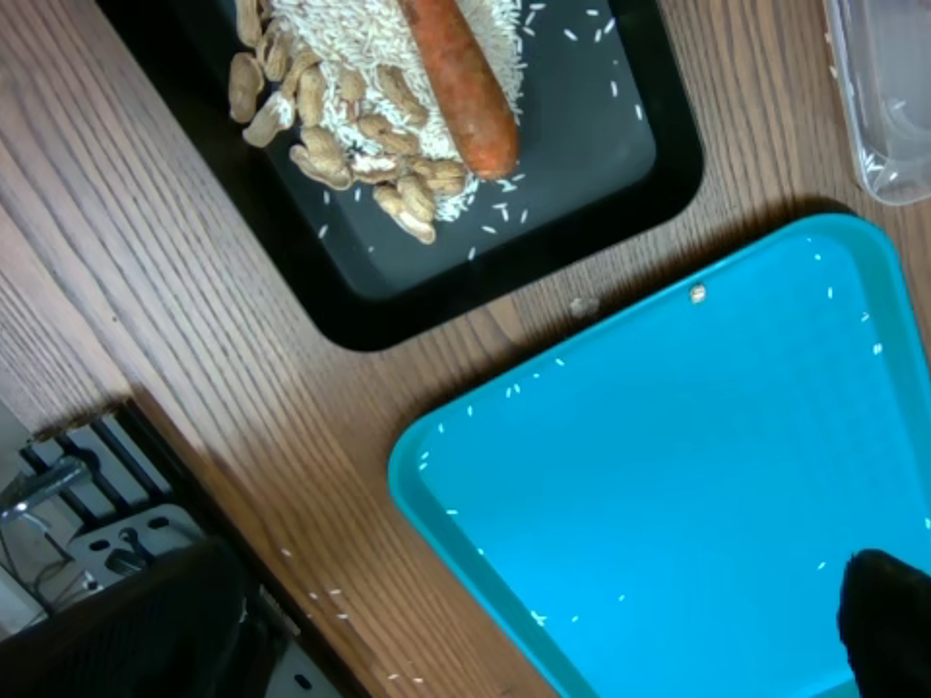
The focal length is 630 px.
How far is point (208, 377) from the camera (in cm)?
32.5
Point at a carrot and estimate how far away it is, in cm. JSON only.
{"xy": [470, 95], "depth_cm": 25.1}
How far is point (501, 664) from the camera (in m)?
0.451
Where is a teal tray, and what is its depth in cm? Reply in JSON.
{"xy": [646, 491], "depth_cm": 39.1}
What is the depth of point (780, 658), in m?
0.481
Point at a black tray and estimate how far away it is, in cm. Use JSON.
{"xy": [611, 163], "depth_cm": 30.0}
